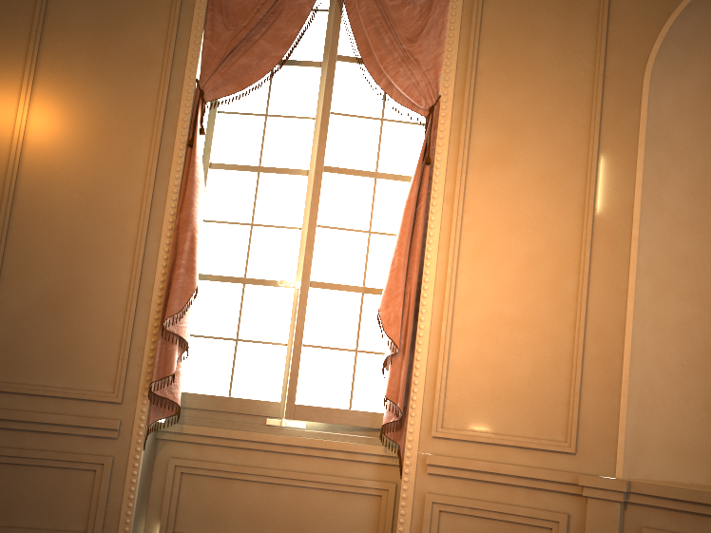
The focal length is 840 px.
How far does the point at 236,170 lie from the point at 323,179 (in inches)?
20.6

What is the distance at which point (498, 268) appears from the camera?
4.02 metres

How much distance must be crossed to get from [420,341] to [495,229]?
0.66 metres

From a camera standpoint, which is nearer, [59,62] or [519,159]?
[519,159]

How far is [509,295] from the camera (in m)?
3.97

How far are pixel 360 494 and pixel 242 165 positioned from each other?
6.17 feet

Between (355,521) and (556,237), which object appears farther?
(355,521)

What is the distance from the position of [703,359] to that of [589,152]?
42.7 inches

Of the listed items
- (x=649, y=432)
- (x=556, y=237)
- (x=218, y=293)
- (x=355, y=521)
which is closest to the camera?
(x=649, y=432)

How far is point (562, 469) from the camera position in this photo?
3.68 m

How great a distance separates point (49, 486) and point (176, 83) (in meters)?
2.14

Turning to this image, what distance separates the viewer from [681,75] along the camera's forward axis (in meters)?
3.90

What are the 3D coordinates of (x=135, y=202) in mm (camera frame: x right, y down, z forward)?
(-1127, -325, 4429)

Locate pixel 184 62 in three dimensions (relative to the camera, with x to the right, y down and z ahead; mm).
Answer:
(-898, -1079, 4559)

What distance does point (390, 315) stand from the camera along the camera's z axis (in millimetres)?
4091

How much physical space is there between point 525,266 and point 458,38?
1.26 metres

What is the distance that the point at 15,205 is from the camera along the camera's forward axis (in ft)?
14.2

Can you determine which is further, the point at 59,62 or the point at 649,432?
the point at 59,62

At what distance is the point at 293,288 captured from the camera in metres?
4.53

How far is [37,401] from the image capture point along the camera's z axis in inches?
166

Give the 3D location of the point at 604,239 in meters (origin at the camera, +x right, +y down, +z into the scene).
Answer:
(1.13, -0.12, 3.77)

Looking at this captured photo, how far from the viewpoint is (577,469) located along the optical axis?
3.63 metres

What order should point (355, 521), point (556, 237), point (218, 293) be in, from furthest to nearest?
point (218, 293), point (355, 521), point (556, 237)
